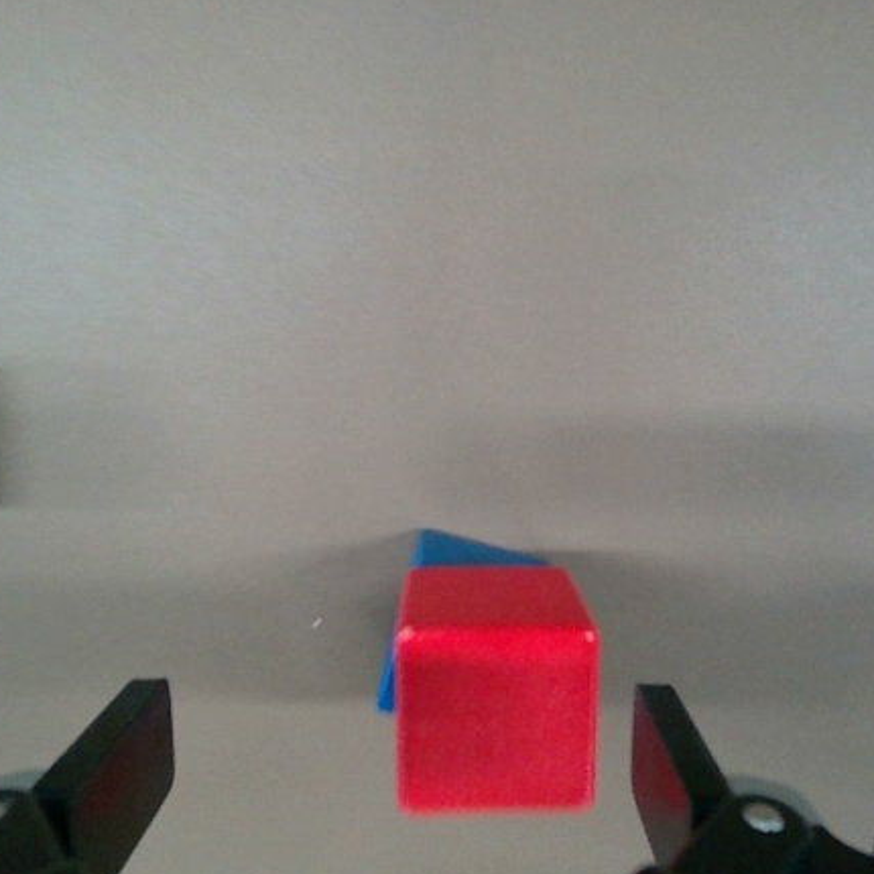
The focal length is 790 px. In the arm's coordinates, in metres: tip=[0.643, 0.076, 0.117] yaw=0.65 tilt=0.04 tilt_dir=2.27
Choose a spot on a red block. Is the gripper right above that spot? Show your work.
Red block: at (494, 716)
Spot straight below the gripper: (416, 660)
Error right in the image ≈ 0.019 m
Error up in the image ≈ -0.015 m
Image right, in the arm's axes = (cos(yaw), sin(yaw)) = (cos(0.65), sin(0.65)) = (0.796, 0.605)
Image up, in the arm's axes = (-sin(yaw), cos(yaw)) = (-0.605, 0.796)
Move = error right × image right + error up × image up = 0.019 × (0.796, 0.605) + (-0.015) × (-0.605, 0.796) = (0.024, 0.000) m
New position = tip + move = (0.643, 0.076) + (0.024, 0.000) = (0.667, 0.076) m
Length of the move = √(0.024² + 0.000²) = 0.024 m
Lined up (within 0.02 m)? 0.024 ≥ 0.02, so no
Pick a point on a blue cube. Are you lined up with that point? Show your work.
Blue cube: at (452, 547)
Spot straight below the gripper: (416, 660)
Error right in the image ≈ 0.009 m
Error up in the image ≈ 0.005 m
Image right, in the arm's axes = (cos(yaw), sin(yaw)) = (cos(0.65), sin(0.65)) = (0.796, 0.605)
Image up, in the arm's axes = (-sin(yaw), cos(yaw)) = (-0.605, 0.796)
Move = error right × image right + error up × image up = 0.009 × (0.796, 0.605) + 0.005 × (-0.605, 0.796) = (0.004, 0.009) m
New position = tip + move = (0.643, 0.076) + (0.004, 0.009) = (0.647, 0.085) m
Length of the move = √(0.004² + 0.009²) = 0.010 m
Lined up (within 0.02 m)? 0.010 < 0.02, so yes
